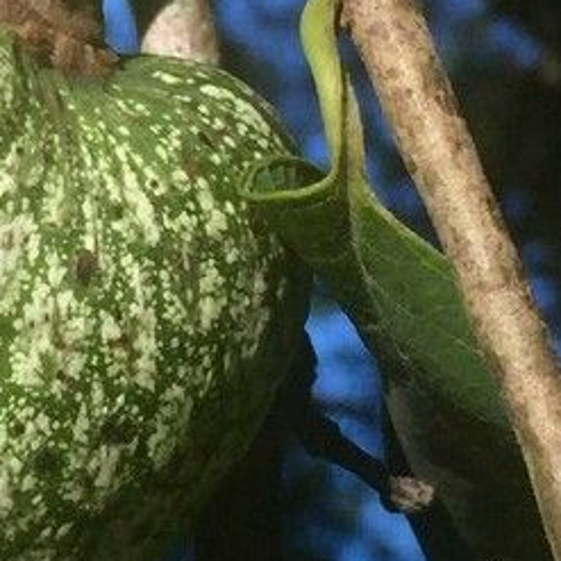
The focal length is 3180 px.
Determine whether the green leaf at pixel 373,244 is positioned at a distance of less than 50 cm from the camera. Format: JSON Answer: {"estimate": true}
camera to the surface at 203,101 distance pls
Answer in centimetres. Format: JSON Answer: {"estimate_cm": 39.5}
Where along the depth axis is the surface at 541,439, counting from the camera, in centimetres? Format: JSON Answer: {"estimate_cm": 30.5}
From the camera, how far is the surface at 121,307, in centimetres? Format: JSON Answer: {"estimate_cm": 36.7}
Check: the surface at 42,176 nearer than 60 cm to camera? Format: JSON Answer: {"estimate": true}
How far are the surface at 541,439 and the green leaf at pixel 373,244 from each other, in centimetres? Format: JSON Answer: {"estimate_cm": 5.8}
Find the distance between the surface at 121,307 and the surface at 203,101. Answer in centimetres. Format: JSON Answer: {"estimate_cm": 3.9}
